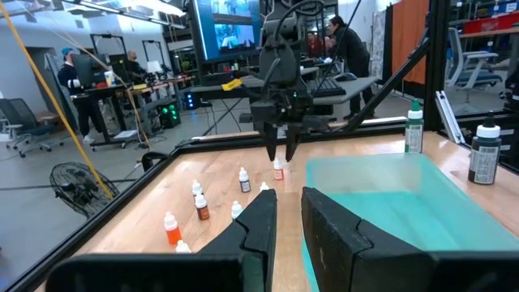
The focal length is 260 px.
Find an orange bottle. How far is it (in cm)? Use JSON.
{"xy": [170, 221], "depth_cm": 38.6}
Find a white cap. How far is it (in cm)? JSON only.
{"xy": [182, 243], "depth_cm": 38.1}
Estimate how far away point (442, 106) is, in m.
0.651
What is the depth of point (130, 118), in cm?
445.4
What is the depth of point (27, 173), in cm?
342.6
